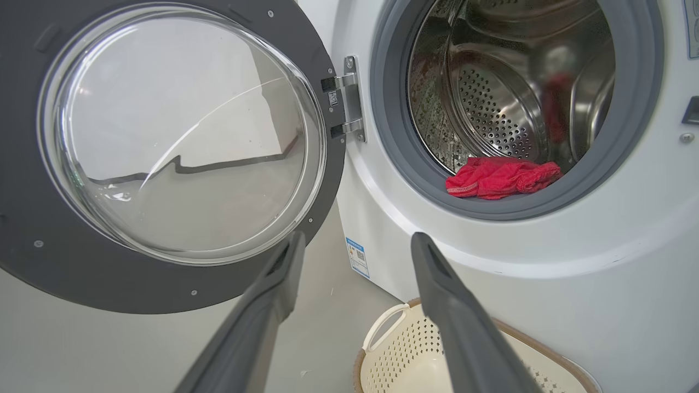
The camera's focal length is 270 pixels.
Is it the drum near (503, 92) or the surface at (603, 247) that's closer to the camera?
the surface at (603, 247)

Is it the surface at (560, 318) or the surface at (370, 166) that's closer to the camera?
the surface at (560, 318)

Is it the surface at (400, 116) or the surface at (220, 51) that's closer to the camera?
the surface at (220, 51)

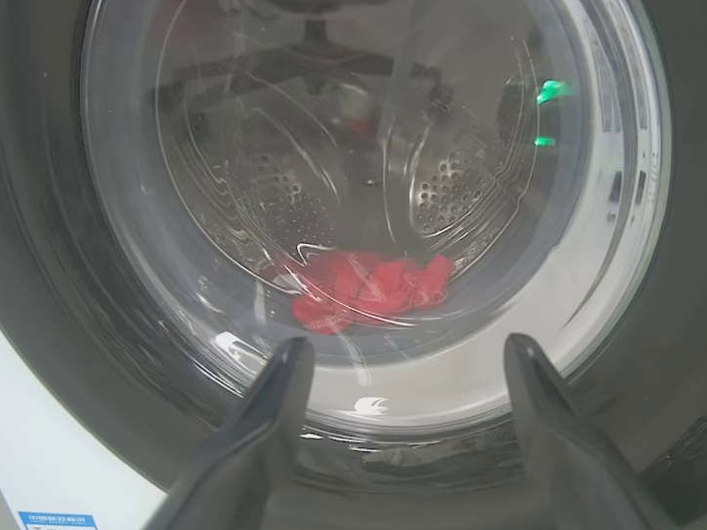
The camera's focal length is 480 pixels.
Is it the surface at (441, 319) or the surface at (402, 42) that's closer to the camera?
the surface at (402, 42)

Is it the surface at (306, 255) or the surface at (200, 29) that's closer to the camera?
the surface at (200, 29)

Is it the surface at (178, 51) or the surface at (4, 425) that's closer to the camera?
the surface at (178, 51)

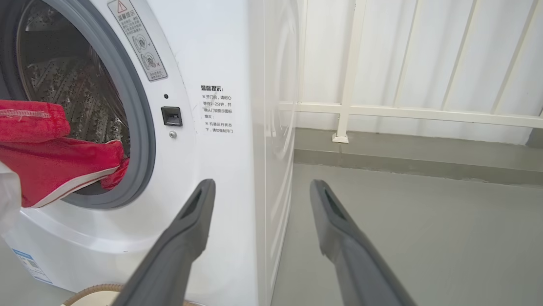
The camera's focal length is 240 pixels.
Is it the surface at (469, 127) or the clothes near (41, 162) that's closer to the camera?
the clothes near (41, 162)

Is it the surface at (336, 91) or the surface at (280, 61) that's closer to the camera?
the surface at (280, 61)

Is it the surface at (134, 30) or the surface at (400, 112) that's closer to the camera?
the surface at (134, 30)

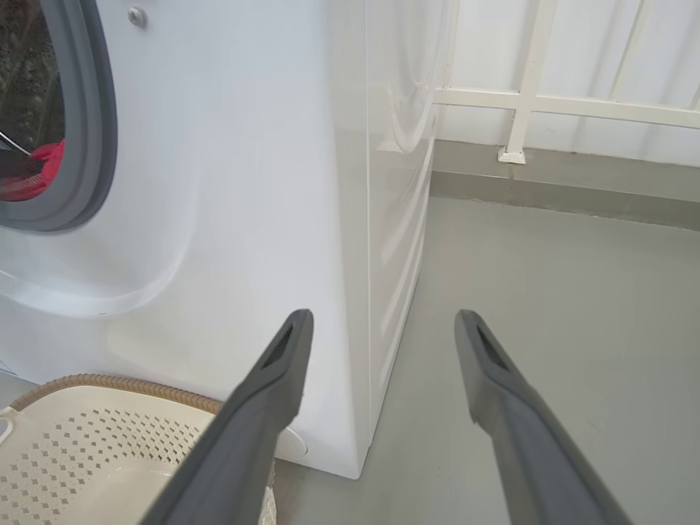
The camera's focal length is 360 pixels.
Is it the washing machine near (257, 181) or the white railing near (635, 110) that's closer to the camera?
the washing machine

Is it the surface at (570, 302) or the surface at (92, 451) that's closer to the camera?
the surface at (92, 451)

Is it the surface at (321, 230) or the surface at (161, 178) that's closer to the camera?
the surface at (321, 230)

